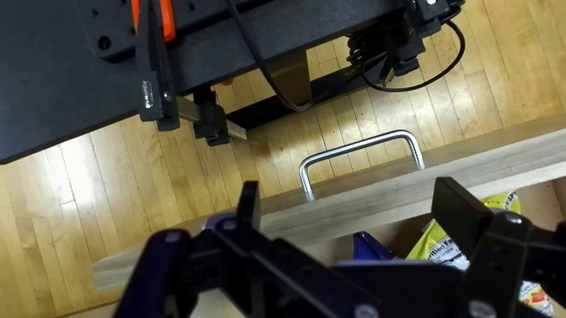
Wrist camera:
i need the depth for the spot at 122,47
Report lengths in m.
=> 0.260 m
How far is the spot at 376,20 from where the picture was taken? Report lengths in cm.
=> 25.9 cm
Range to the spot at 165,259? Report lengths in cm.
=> 9.8 cm
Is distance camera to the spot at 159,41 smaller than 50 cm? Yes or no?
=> yes
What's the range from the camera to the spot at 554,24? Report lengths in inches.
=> 37.8 in
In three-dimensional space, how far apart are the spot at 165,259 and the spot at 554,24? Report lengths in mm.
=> 1271 mm
